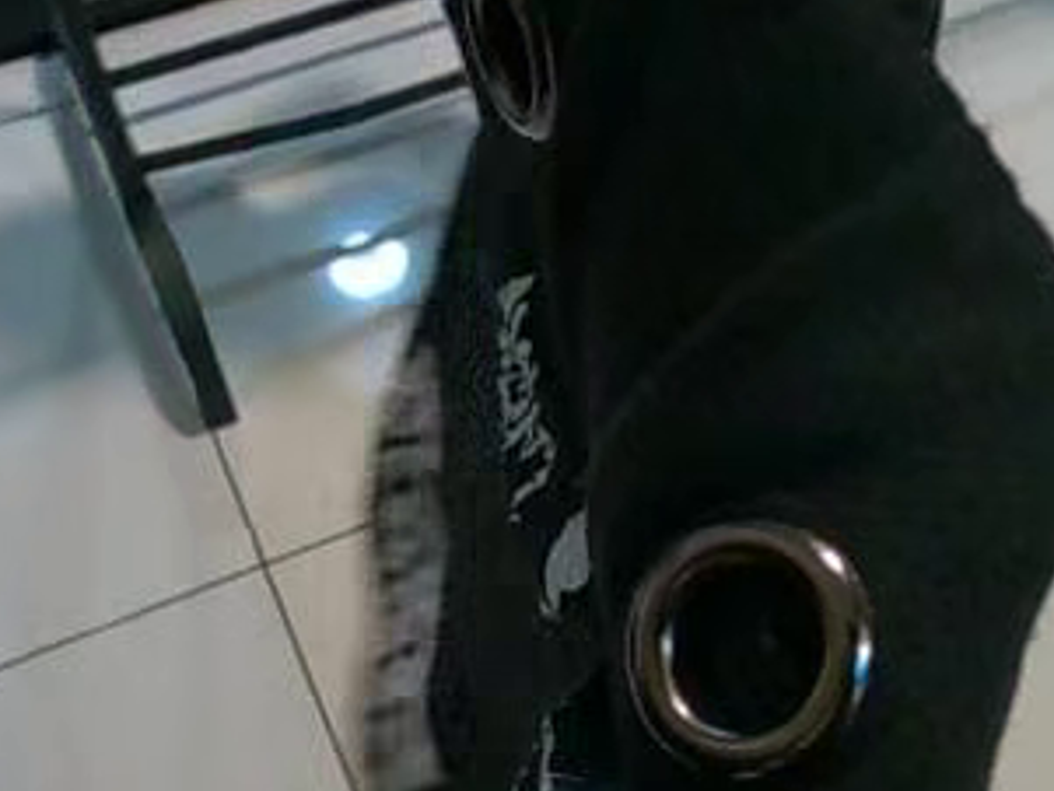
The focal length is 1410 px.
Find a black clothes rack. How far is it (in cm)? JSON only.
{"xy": [78, 15], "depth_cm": 91.3}
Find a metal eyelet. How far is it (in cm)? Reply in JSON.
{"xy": [779, 593], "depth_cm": 6.6}
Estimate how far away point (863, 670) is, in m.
0.064
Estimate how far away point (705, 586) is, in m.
0.068
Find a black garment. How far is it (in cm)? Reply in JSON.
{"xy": [765, 288], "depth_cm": 7.0}
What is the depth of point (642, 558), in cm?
7.4
